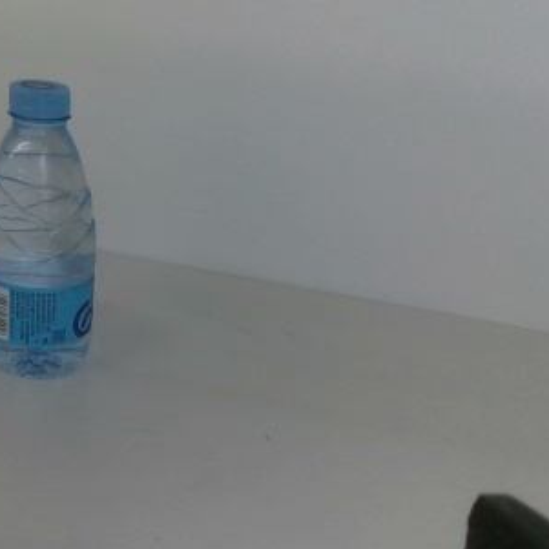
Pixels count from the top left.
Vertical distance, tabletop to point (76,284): 6.1 cm
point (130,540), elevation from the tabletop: 0.0 cm
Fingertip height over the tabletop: 17.5 cm
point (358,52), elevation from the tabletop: 17.9 cm
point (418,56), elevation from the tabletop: 18.2 cm
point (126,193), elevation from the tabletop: 4.9 cm
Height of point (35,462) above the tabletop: 0.0 cm
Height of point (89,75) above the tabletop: 13.5 cm
